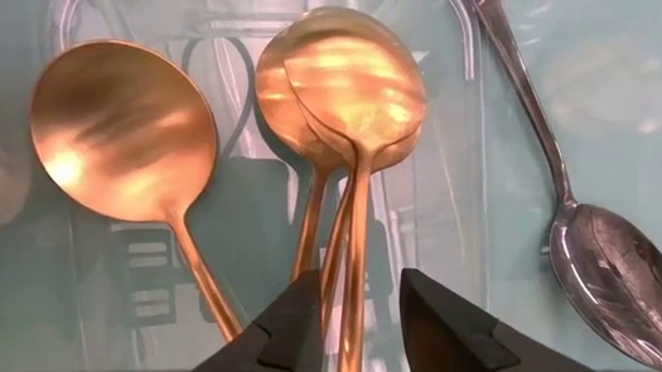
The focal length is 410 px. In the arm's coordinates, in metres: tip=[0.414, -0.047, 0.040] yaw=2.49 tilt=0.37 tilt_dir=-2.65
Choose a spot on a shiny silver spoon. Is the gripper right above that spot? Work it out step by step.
Shiny silver spoon: pixel (615, 275)
Spot straight below the gripper: (350, 293)
Gap right in the picture ≈ 0.111 m
Gap up in the picture ≈ -0.001 m
Picture right, in the arm's axes = (cos(yaw), sin(yaw)) = (cos(2.49), sin(2.49)) = (-0.795, 0.606)
Picture up, in the arm's axes = (-sin(yaw), cos(yaw)) = (-0.606, -0.795)
Move = gap right × picture right + gap up × picture up = 0.111 × (-0.795, 0.606) + (-0.001) × (-0.606, -0.795) = (-0.088, 0.068) m
Target = tip + move = (0.414, -0.047) + (-0.088, 0.068) = (0.326, 0.021) m
Length of the move = √((-0.088)² + 0.068²) = 0.111 m
Lined up (within 0.02 m)? 0.111 ≥ 0.02, so no
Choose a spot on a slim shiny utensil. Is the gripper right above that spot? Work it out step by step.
Slim shiny utensil: pixel (122, 127)
Spot straight below the gripper: (350, 293)
Gap right in the picture ≈ -0.064 m
Gap up in the picture ≈ 0.047 m
Picture right, in the arm's axes = (cos(yaw), sin(yaw)) = (cos(2.49), sin(2.49)) = (-0.795, 0.606)
Picture up, in the arm's axes = (-sin(yaw), cos(yaw)) = (-0.606, -0.795)
Move = gap right × picture right + gap up × picture up = -0.064 × (-0.795, 0.606) + 0.047 × (-0.606, -0.795) = (0.022, -0.076) m
Target = tip + move = (0.414, -0.047) + (0.022, -0.076) = (0.436, -0.123) m
Length of the move = √(0.022² + (-0.076)²) = 0.079 m
Lined up (within 0.02 m)? 0.079 ≥ 0.02, so no
